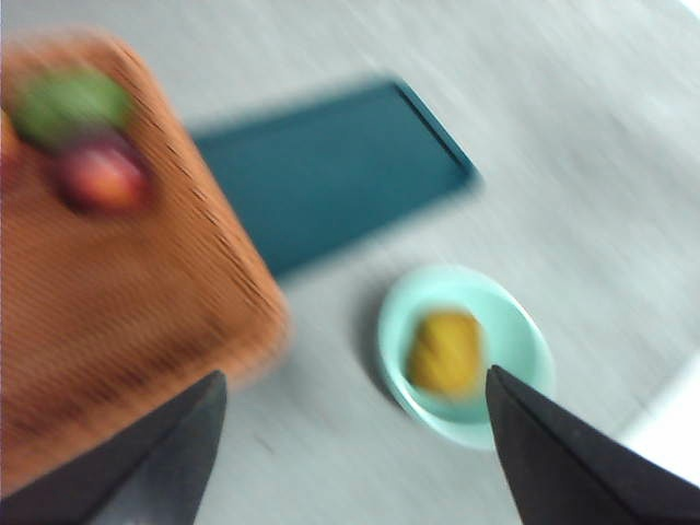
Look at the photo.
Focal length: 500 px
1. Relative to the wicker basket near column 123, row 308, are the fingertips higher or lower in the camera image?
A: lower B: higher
A
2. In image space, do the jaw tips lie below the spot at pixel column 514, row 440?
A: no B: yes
A
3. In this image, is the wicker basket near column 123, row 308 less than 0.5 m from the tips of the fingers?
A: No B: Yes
B
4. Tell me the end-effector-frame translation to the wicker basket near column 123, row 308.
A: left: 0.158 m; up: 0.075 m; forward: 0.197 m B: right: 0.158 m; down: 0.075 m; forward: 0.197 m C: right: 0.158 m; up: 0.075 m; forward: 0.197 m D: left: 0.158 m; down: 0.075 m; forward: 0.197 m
D
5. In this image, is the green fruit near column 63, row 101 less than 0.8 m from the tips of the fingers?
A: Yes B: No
A
